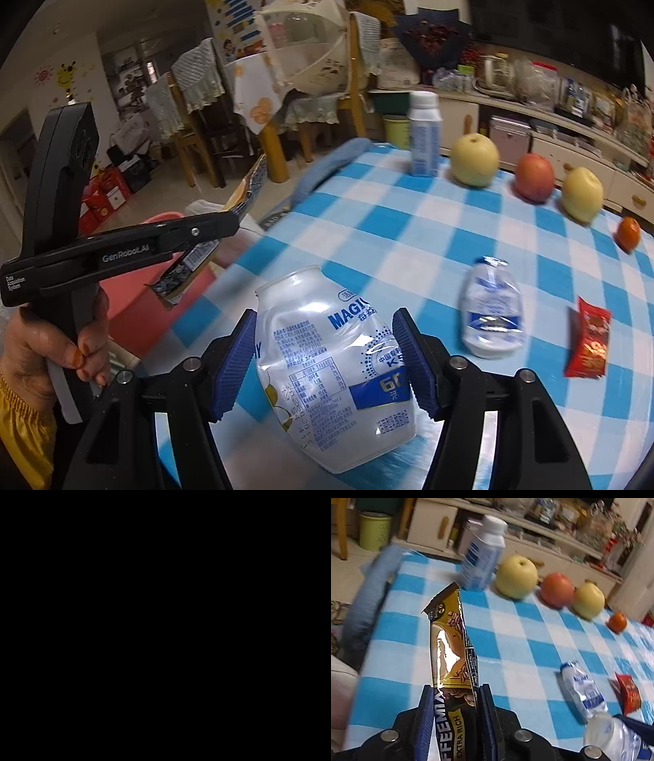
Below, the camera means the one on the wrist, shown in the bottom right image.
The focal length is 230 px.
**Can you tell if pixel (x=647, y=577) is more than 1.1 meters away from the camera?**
yes

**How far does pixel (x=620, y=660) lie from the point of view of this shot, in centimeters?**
44 centimeters

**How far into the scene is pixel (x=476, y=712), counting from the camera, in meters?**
0.11 meters

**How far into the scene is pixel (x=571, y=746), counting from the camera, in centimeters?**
24 centimeters

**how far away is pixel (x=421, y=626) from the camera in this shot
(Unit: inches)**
12 inches

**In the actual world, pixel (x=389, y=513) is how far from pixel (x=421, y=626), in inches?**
49 inches

